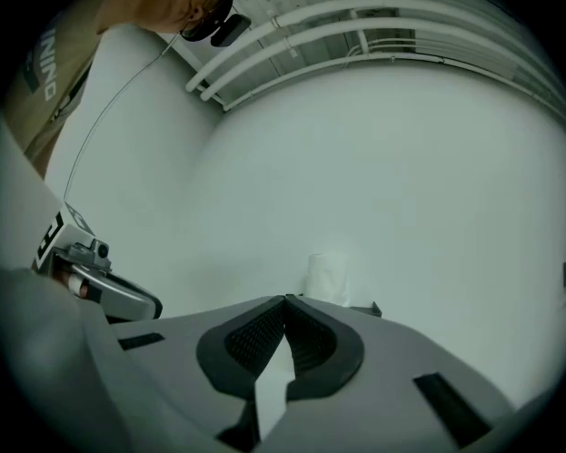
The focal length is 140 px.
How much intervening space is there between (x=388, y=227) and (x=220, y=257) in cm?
57.0

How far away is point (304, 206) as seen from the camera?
413 millimetres

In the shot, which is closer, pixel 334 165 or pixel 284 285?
pixel 284 285

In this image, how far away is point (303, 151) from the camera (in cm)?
49.1

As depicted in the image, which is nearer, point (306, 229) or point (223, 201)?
point (306, 229)

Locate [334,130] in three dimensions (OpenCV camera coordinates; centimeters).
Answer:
(20.4, -38.3, 45.8)

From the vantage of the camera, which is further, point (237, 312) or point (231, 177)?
point (231, 177)

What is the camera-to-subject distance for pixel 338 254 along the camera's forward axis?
1.063 feet

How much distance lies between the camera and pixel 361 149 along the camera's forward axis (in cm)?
38.2

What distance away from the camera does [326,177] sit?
40.9 centimetres

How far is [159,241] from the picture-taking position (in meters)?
0.740

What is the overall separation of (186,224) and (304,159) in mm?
756

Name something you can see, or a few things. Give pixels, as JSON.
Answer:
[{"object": "roll", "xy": [328, 275]}]

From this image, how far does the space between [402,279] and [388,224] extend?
5.25 inches

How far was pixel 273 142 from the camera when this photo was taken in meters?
0.604

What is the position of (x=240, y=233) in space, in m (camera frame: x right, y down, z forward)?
(-0.160, 0.027, 0.502)

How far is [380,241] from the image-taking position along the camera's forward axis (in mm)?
287

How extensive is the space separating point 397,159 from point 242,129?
0.951 m
